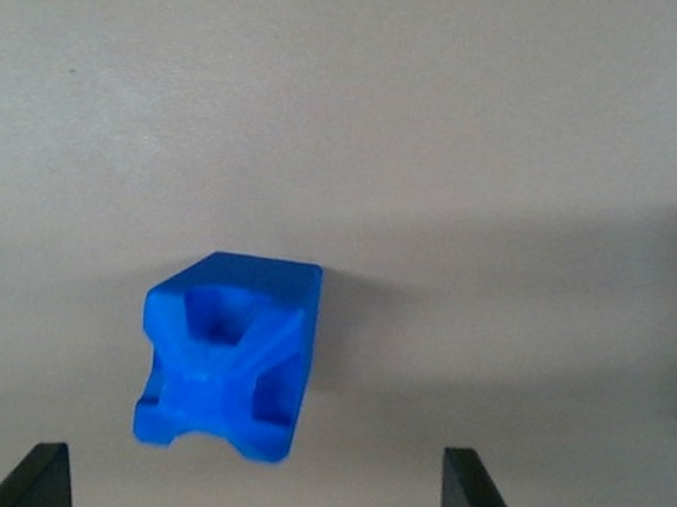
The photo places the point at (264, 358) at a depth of 169 millimetres.
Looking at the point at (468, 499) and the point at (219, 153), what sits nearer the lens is the point at (468, 499).
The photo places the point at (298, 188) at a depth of 248 millimetres.
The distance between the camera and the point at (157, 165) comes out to 249 millimetres.
